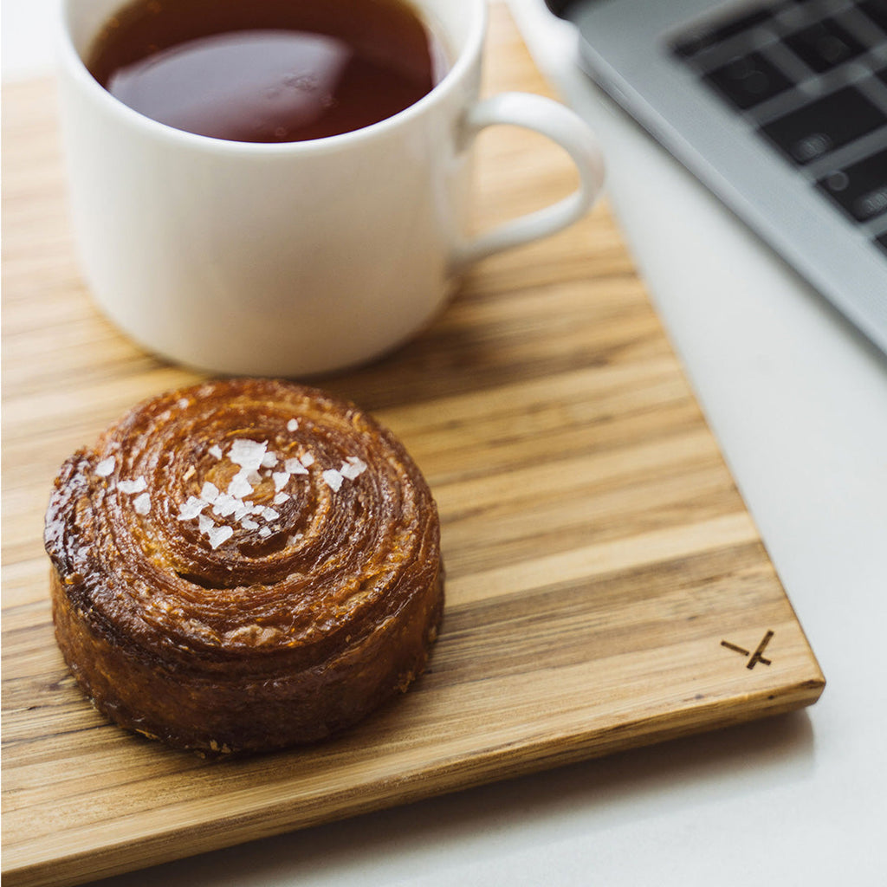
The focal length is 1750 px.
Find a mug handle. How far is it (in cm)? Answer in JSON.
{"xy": [555, 132], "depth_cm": 34.9}
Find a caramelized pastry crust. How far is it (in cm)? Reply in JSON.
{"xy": [245, 566], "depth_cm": 31.6}
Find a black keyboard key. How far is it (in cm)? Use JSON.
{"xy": [721, 32], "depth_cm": 43.3}
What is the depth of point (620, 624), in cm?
34.5
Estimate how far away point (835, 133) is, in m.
0.415
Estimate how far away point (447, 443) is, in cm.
36.9
